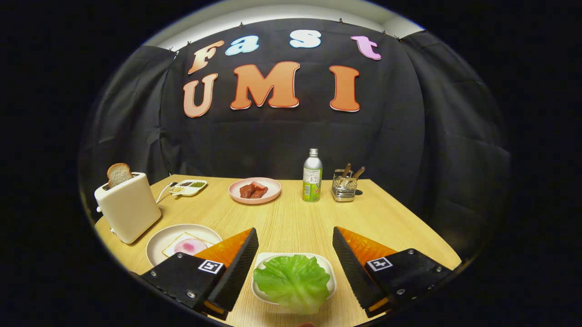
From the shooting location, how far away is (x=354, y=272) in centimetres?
7.0

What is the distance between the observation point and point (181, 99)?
0.702 metres

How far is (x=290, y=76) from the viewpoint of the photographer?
2.006 ft

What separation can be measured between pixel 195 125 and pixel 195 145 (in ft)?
0.480

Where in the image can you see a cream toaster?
[128, 206]

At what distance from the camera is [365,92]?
612mm

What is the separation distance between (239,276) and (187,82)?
120.6 centimetres

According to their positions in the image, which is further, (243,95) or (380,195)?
(243,95)

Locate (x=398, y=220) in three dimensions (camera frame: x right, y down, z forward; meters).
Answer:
(0.308, 0.172, 0.339)

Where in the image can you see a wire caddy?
(343, 186)

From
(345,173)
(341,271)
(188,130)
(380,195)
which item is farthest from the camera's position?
(188,130)

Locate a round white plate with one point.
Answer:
(160, 243)

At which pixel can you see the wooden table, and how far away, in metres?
[296, 218], 0.396 metres

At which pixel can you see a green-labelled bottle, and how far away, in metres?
(312, 176), 0.471 metres

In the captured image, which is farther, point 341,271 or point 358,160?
point 358,160

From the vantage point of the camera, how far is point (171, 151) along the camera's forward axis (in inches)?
32.71

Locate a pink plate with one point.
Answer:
(239, 195)

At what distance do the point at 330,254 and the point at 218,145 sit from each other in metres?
0.826

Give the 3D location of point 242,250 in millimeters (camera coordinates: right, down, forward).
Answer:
(-40, 72, 94)

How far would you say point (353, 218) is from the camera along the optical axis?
38.2 centimetres

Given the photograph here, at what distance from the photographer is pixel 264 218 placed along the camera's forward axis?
0.394 m

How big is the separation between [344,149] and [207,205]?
0.680 metres

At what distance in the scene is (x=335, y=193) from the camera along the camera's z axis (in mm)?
491
